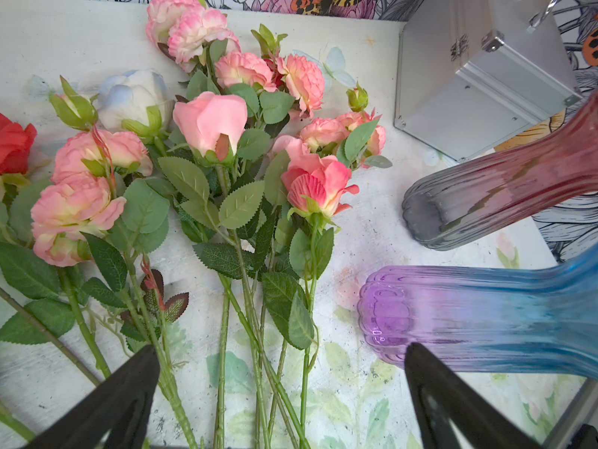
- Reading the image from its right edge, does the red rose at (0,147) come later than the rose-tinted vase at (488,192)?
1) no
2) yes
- 2) yes
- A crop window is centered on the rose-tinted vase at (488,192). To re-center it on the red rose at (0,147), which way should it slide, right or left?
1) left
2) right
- 1) left
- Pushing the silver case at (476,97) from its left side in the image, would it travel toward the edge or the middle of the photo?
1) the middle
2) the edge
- 2) the edge
